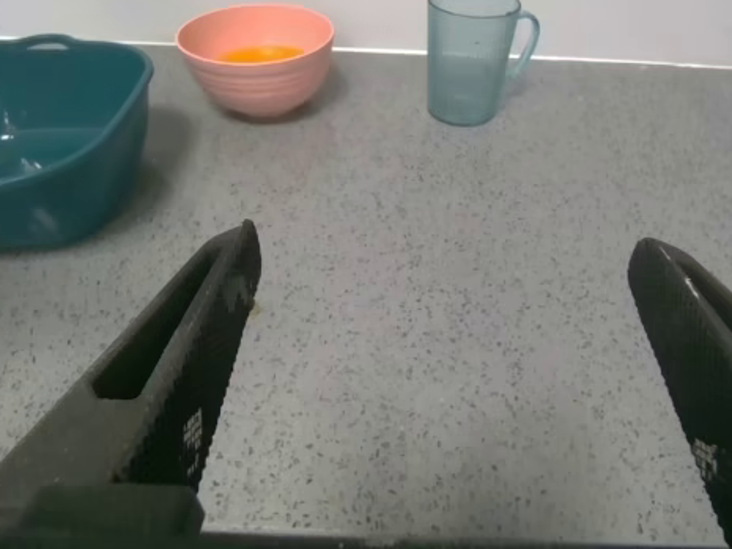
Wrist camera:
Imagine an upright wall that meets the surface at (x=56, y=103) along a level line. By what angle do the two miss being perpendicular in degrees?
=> 67
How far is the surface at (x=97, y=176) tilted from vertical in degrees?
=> 21
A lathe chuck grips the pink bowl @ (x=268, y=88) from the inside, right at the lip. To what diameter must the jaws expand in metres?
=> 0.142
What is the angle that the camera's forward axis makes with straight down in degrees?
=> 44
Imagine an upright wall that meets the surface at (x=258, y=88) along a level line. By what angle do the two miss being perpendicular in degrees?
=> 74
